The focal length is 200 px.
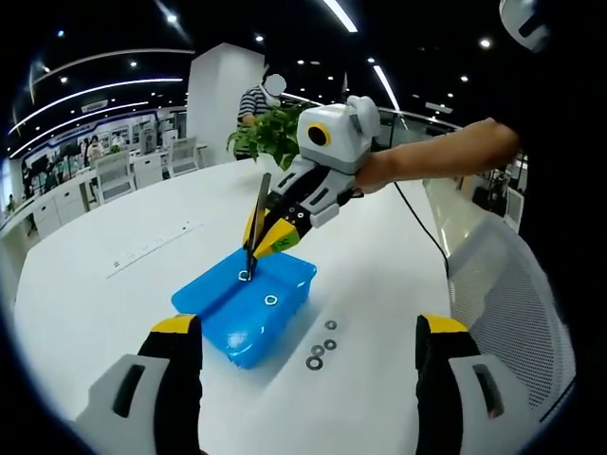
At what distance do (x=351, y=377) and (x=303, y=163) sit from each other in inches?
10.33

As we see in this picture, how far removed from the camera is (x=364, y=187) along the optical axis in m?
0.243

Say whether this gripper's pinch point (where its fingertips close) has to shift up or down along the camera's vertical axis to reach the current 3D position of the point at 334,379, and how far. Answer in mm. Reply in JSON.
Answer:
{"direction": "down", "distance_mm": 111}

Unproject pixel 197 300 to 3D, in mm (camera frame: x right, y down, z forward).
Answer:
(-148, 98, 228)

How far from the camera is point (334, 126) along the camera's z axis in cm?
17.1

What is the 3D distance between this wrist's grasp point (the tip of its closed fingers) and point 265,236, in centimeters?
10.5

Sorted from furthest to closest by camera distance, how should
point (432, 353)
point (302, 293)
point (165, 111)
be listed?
point (165, 111) → point (302, 293) → point (432, 353)

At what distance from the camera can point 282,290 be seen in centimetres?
29.8

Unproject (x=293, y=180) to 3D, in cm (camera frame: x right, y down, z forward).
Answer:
(-1.6, -5.6, 22.8)

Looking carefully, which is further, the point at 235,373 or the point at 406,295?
the point at 406,295

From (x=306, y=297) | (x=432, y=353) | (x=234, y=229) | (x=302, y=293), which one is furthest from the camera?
(x=234, y=229)

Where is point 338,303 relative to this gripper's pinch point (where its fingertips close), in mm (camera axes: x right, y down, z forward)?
(42, 54, 168)

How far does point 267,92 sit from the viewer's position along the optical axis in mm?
1296

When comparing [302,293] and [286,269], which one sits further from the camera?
[286,269]

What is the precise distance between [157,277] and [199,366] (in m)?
0.305

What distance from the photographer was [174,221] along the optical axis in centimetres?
46.4

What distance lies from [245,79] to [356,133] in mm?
3684

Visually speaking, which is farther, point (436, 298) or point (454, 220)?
point (454, 220)

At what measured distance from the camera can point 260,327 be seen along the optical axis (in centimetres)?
23.3

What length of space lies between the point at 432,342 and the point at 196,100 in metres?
3.869

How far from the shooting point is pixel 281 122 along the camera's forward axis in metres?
0.649

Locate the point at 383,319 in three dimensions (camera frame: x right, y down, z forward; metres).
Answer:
(0.111, 0.133, 0.255)

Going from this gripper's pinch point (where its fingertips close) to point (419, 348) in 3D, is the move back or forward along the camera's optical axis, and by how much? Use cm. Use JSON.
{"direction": "back", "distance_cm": 4.0}

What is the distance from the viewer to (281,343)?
217mm

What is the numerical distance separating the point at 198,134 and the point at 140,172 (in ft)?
4.742

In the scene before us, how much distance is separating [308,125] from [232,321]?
0.256 metres

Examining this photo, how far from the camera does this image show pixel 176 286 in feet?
0.892
